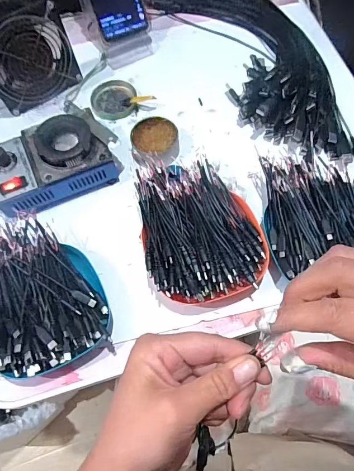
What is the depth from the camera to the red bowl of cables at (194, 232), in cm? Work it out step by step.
Edges: (202, 159), (202, 306)
True span parallel to the image plane ≈ 17.8 cm
Span in pixels = 306 - 159 = 147 px
Focal length ≈ 360 px
Depth = focal length * true span / span in pixels = 360 * 17.8 / 147 = 43.6 cm
